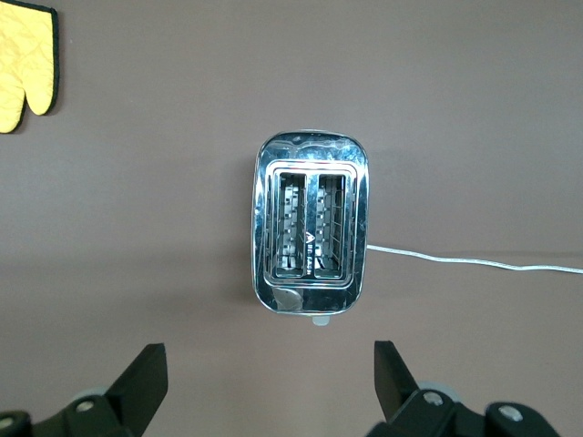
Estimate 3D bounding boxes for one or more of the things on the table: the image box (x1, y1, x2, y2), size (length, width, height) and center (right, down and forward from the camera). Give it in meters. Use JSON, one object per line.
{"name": "silver toaster", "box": [251, 130, 369, 324], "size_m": [0.273, 0.152, 0.183], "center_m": [0.023, 0.016, 0.559]}

